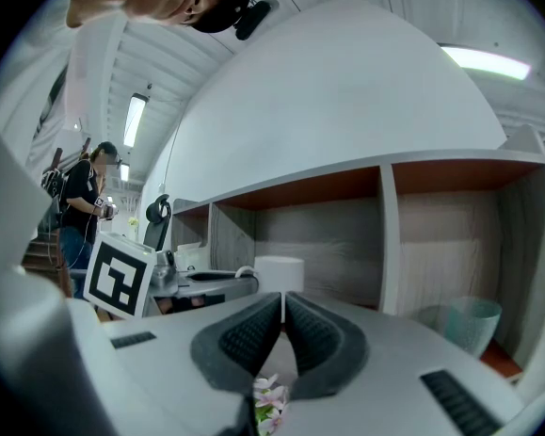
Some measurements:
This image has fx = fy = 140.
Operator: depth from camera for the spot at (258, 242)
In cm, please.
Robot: approximately 37.7 cm
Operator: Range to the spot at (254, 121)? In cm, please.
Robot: approximately 46.5 cm
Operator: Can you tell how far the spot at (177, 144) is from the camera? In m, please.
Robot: approximately 1.150 m
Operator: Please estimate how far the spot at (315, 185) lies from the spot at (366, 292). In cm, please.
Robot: approximately 21.4 cm
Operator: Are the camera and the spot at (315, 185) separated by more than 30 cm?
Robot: no
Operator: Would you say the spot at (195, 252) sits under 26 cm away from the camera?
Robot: no
